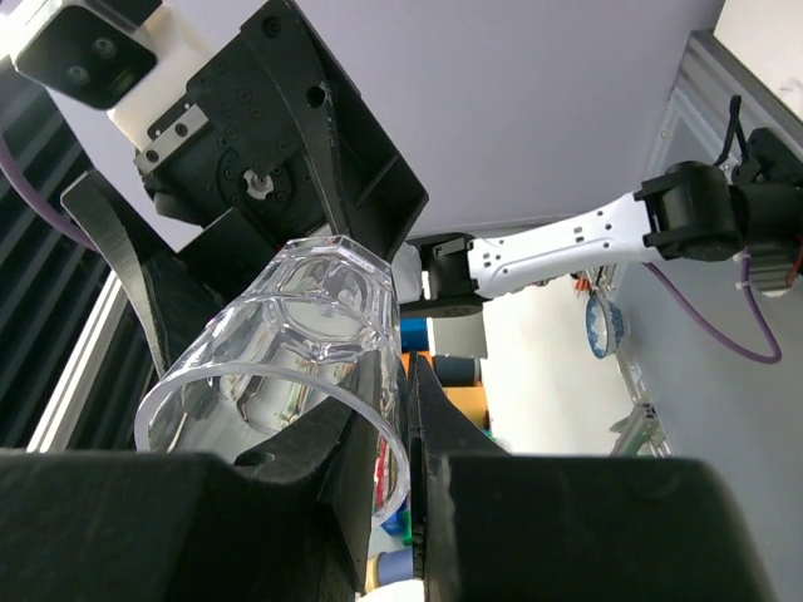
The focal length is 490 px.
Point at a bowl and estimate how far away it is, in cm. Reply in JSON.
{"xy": [606, 329], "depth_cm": 91.0}
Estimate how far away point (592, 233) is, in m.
0.484
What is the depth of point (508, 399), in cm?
247.3
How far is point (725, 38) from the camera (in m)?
0.575
